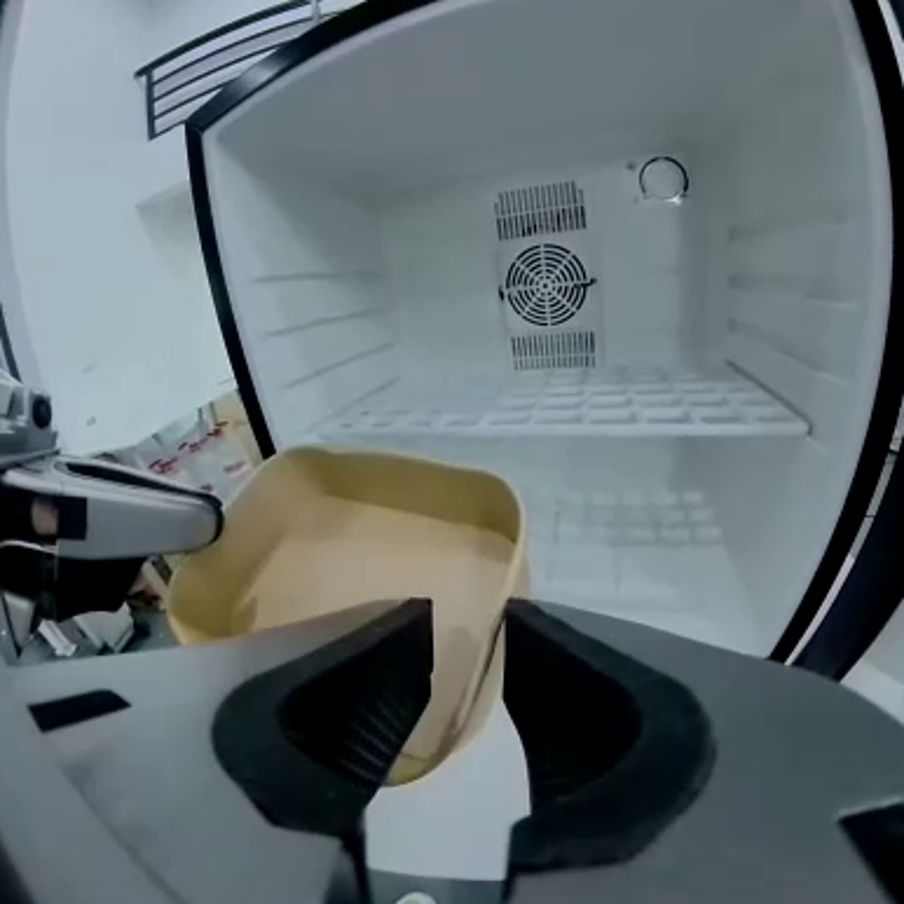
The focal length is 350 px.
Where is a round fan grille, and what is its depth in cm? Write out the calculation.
Location: (539, 282)
Edge pixels: (517, 255), (575, 313)
Apparent span = sqrt((575 - 517)^2 + (313 - 255)^2) = 82 px
True span: about 8.2 cm
Distance from the camera = focal length * true span / apparent span = 350 * 8.2 / 82 = 35.0 cm
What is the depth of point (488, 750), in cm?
22.2
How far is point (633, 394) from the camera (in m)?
0.26
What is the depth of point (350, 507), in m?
0.19
